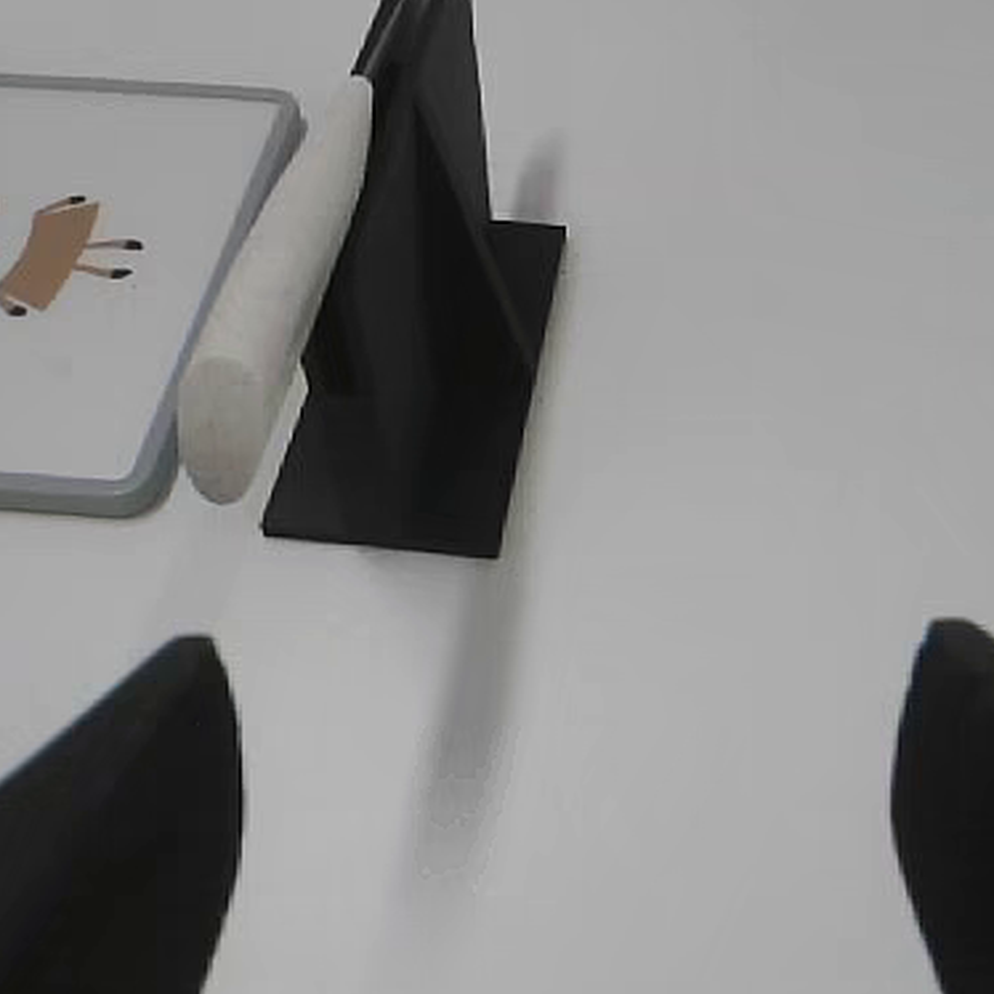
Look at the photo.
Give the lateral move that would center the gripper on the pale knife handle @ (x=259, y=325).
left 0.063m
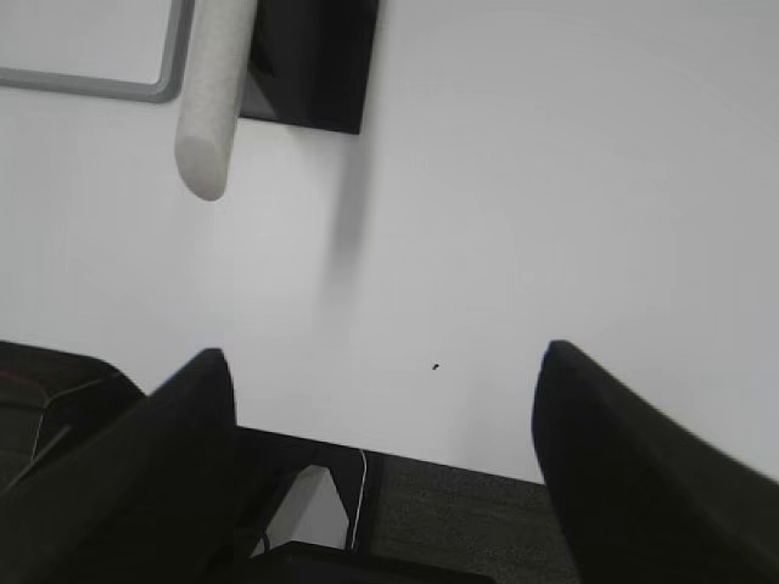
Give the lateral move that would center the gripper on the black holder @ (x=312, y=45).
left 0.036m
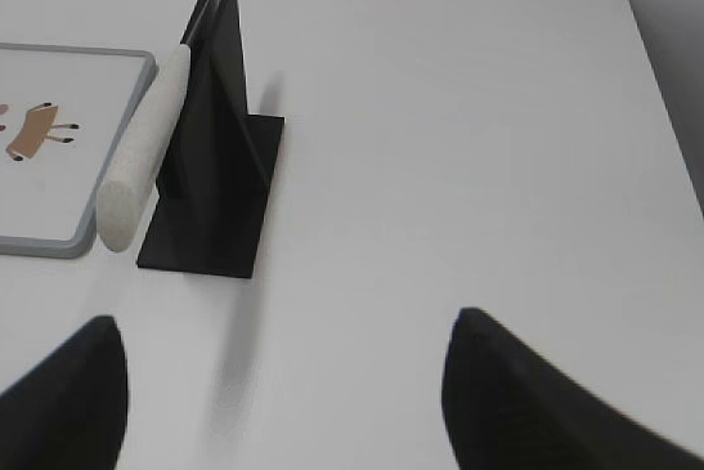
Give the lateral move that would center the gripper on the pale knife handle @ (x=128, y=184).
left 0.064m
